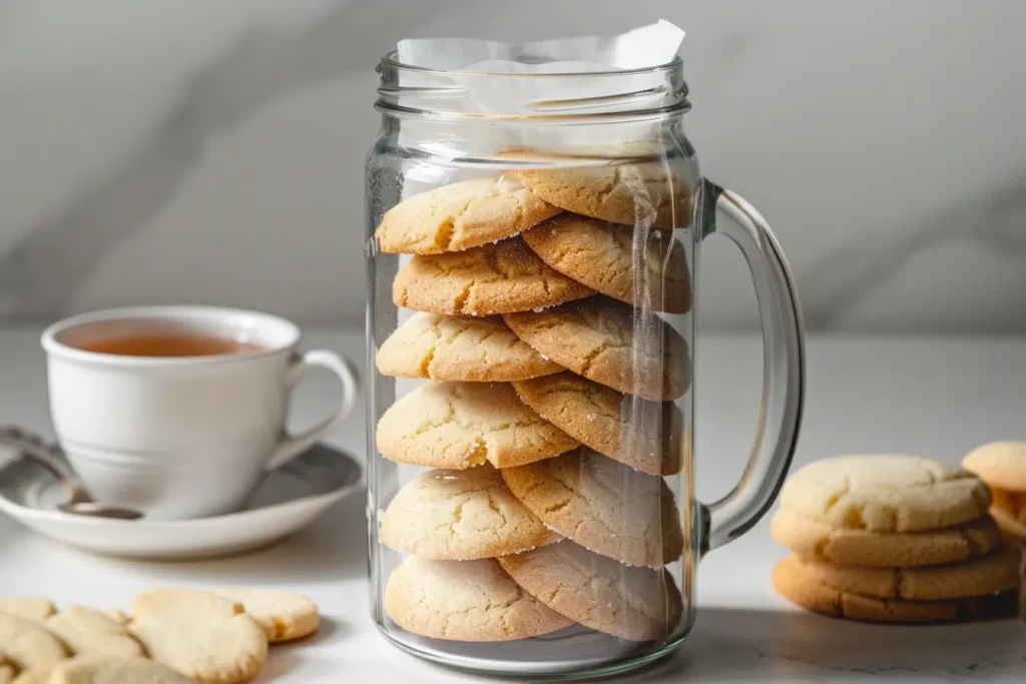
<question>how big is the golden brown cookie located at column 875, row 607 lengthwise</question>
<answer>6.8 centimeters end to end.</answer>
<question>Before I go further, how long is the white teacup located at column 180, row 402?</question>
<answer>around 9.6 centimeters</answer>
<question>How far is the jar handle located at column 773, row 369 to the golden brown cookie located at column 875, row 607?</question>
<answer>8.0 centimeters</answer>
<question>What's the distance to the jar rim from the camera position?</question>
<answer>55.9 centimeters, roughly.</answer>
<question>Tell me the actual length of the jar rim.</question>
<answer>Approximately 8.2 centimeters.</answer>
